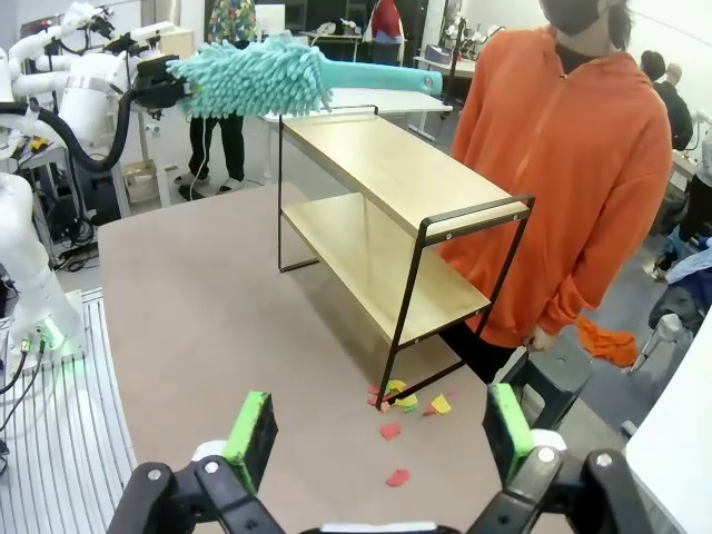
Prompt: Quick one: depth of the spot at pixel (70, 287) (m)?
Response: 1.93 meters

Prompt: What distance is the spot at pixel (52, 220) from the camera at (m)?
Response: 1.93 meters

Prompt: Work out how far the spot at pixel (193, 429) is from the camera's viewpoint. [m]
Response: 0.57 meters

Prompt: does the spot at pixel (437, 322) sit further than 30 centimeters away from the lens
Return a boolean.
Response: True

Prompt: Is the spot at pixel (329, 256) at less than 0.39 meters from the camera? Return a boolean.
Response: False

